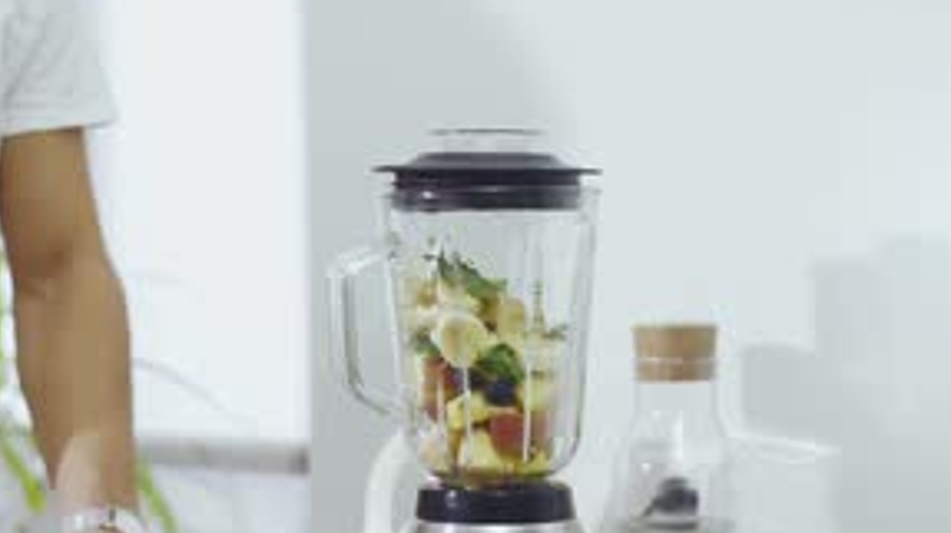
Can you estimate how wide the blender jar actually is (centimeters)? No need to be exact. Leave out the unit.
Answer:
17
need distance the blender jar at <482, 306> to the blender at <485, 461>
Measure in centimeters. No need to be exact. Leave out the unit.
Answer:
10
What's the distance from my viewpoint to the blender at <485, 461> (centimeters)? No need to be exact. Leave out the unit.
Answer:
211
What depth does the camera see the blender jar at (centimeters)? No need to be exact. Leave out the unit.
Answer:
213
